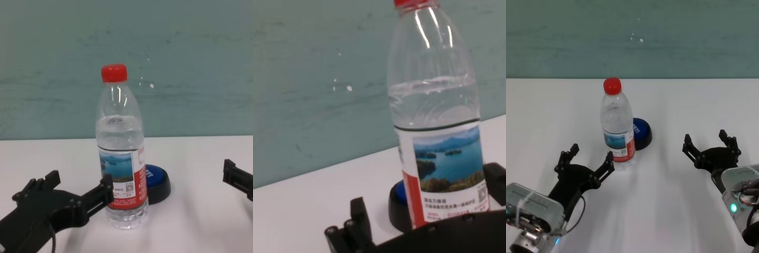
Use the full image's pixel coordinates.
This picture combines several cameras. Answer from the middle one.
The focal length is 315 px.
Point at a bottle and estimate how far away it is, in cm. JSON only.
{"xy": [437, 121], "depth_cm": 20.8}
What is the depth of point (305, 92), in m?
0.51
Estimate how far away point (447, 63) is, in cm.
21.0
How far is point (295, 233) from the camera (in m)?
0.36
